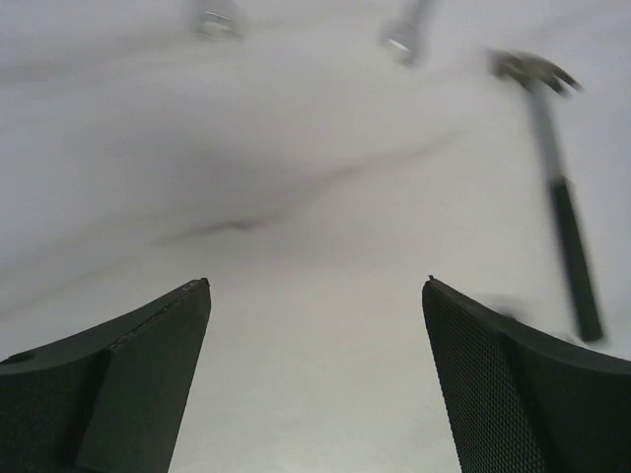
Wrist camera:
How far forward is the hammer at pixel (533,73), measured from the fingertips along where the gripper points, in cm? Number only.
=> 22.9
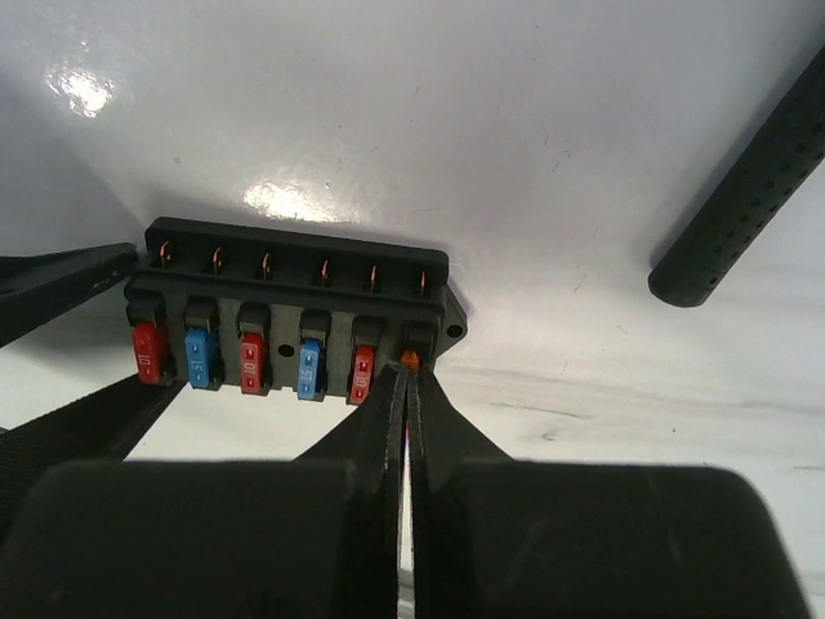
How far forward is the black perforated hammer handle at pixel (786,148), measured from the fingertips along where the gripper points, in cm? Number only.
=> 3.3
